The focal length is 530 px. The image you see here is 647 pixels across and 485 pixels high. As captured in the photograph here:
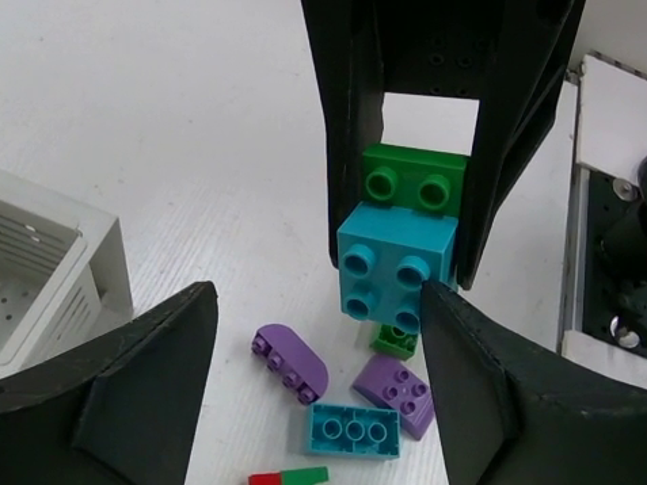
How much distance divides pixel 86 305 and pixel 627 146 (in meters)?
0.587

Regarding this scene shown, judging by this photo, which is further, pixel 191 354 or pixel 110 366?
pixel 191 354

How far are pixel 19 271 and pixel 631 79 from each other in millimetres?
711

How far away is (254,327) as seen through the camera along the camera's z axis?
0.403 meters

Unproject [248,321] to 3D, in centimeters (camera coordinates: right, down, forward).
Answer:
(-5.6, 6.0, 40.4)

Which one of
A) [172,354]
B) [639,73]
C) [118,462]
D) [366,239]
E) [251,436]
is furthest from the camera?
[639,73]

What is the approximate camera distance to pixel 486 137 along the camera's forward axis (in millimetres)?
143

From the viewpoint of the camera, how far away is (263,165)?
1.552ft

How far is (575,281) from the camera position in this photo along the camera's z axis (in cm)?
49.4

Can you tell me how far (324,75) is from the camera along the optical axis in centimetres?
15.2

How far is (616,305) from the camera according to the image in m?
0.485

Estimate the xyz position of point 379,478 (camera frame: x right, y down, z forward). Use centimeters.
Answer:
(3.9, 16.7, 37.4)

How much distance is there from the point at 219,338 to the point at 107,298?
0.270 feet

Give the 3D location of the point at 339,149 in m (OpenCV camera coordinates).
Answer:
(0.005, -0.027, 0.155)

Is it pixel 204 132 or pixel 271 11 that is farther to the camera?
pixel 271 11

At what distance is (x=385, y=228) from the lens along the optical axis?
0.503ft

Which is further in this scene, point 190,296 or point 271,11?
point 271,11

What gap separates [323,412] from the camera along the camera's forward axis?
370 mm

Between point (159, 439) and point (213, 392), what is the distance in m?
0.284

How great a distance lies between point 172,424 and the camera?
0.110m

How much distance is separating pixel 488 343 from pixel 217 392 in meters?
0.310

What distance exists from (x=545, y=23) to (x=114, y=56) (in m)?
0.452

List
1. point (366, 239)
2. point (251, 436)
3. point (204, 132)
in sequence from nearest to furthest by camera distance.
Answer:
point (366, 239) → point (251, 436) → point (204, 132)
